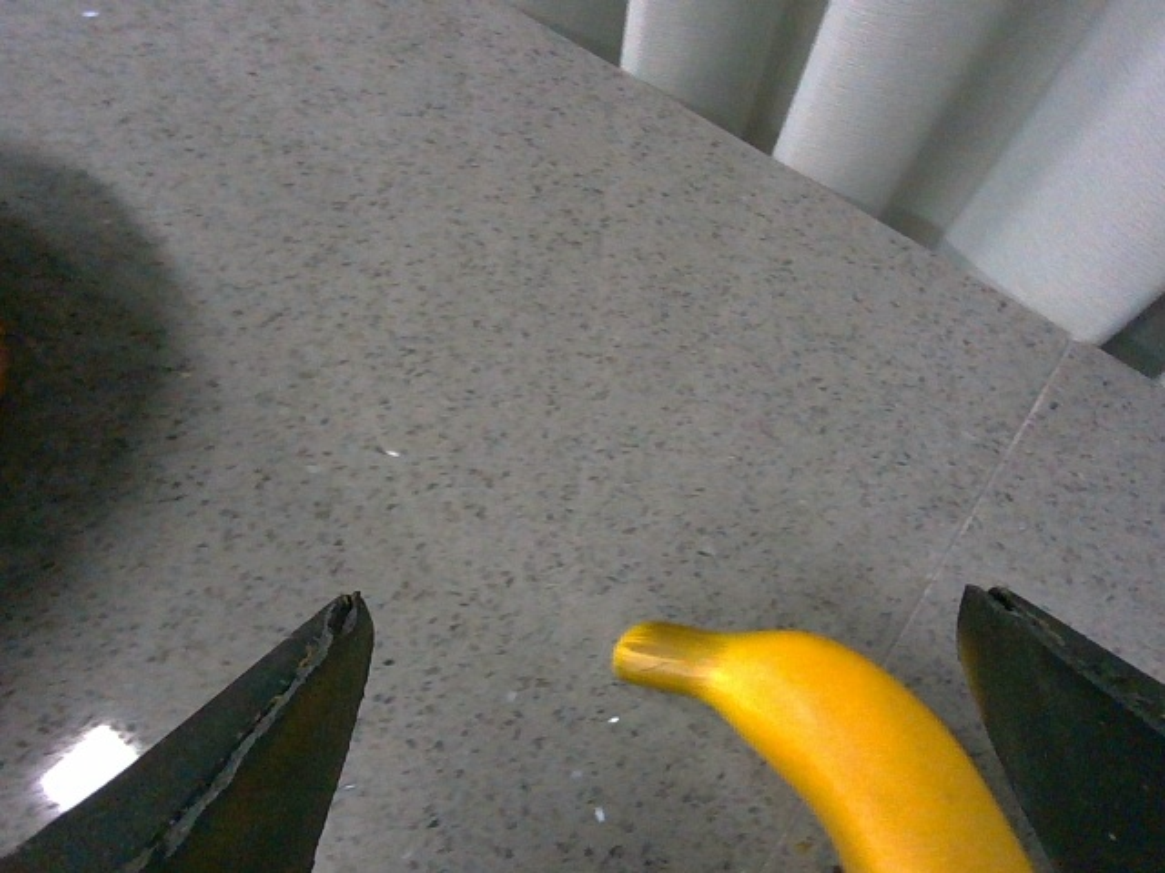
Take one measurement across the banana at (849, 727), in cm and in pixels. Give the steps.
Physical span ≈ 3.6 cm
Opposite edges: (795, 790), (893, 677)
Span in pixels = √((893 − 795)² + (790 − 677)²) = 150 px
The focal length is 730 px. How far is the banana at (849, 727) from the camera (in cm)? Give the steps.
Depth = focal length × physical span ÷ span in pixels = 730 × 3.6 ÷ 150 = 17.5 cm
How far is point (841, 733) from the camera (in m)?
0.168
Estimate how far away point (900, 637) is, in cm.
21.1
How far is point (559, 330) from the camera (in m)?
0.255
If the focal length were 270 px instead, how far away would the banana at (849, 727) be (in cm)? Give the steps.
Depth = focal length × physical span ÷ span in pixels = 270 × 3.6 ÷ 150 = 6.5 cm
